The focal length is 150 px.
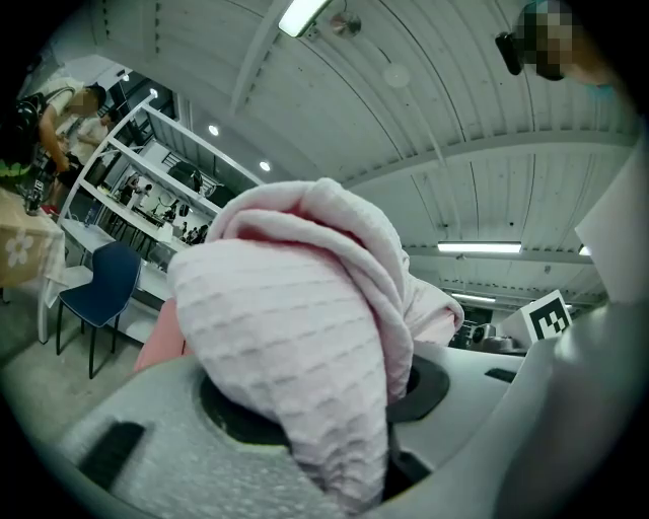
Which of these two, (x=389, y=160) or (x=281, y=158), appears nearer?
(x=389, y=160)

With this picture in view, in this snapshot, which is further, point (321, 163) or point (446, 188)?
point (321, 163)

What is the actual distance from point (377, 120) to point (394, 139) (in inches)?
10.86

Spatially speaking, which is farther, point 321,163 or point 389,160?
point 321,163

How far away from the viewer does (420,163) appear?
1286mm

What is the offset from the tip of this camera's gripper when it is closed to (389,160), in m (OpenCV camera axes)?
(0.780, -1.239, 1.483)

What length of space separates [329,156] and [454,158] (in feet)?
5.05

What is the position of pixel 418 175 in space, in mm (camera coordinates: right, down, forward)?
(1155, -1021, 1590)

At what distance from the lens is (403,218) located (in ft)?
7.98

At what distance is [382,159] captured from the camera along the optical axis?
1623mm

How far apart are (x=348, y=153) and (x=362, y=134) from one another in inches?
13.78

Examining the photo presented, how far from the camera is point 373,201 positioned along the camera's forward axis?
2380 mm

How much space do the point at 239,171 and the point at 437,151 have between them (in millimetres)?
1778

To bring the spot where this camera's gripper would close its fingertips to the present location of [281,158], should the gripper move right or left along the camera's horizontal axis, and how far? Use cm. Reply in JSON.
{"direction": "left", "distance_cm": 65.9}

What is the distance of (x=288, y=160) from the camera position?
2053 mm

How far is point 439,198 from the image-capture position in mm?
1708

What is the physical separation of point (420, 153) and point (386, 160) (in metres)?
0.41

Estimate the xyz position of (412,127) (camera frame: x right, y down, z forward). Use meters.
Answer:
(0.854, -1.285, 1.102)

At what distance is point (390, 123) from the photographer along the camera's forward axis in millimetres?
1162

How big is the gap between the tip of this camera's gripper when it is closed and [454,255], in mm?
3124

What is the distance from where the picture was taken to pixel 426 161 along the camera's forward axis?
1235mm

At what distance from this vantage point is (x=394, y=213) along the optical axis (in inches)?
95.13

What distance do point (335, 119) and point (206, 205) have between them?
159.3 centimetres

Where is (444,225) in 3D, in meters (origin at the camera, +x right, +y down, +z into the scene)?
(1.930, -0.527, 2.076)
